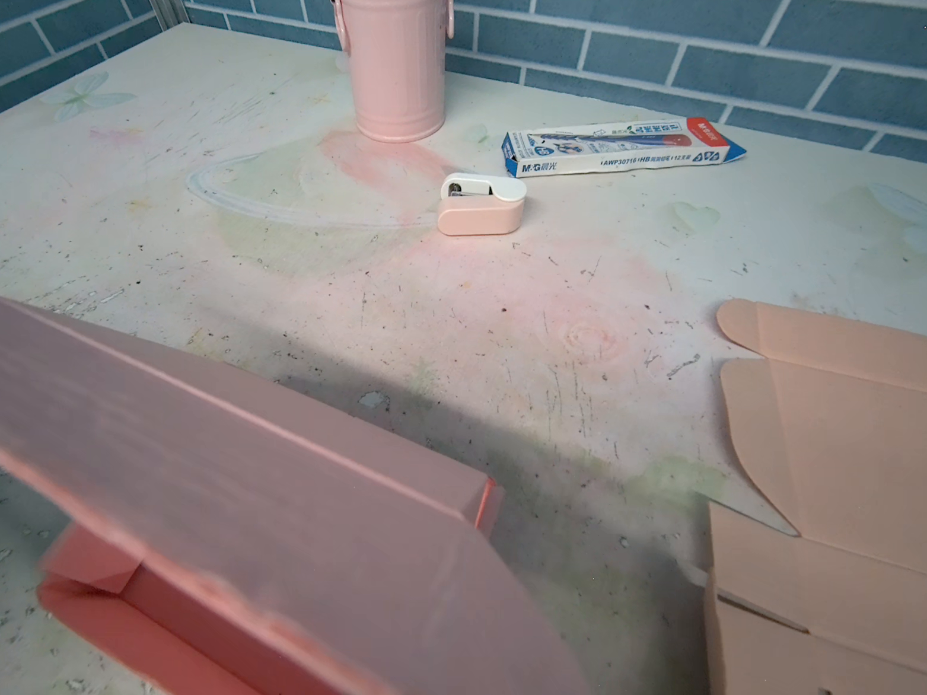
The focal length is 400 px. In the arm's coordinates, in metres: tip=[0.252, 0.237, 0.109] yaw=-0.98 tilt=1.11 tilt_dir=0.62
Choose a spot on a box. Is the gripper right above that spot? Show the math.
Box: at (668, 142)
Where the gripper would land: (430, 636)
Offset right in the picture ≈ 0.219 m
Offset up in the picture ≈ 0.341 m
Picture right, in the arm's axes = (cos(yaw), sin(yaw)) = (cos(-0.98), sin(-0.98)) = (0.557, -0.830)
Picture up, in the arm's axes = (-sin(yaw), cos(yaw)) = (0.830, 0.557)
Move = offset right × picture right + offset up × picture up = 0.219 × (0.557, -0.830) + 0.341 × (0.830, 0.557) = (0.405, 0.008) m
Goal = tip + move = (0.252, 0.237) + (0.405, 0.008) = (0.657, 0.245) m
Distance to move = √(0.405² + 0.008²) = 0.405 m
Lined up (within 0.02 m)? 0.405 ≥ 0.02, so no
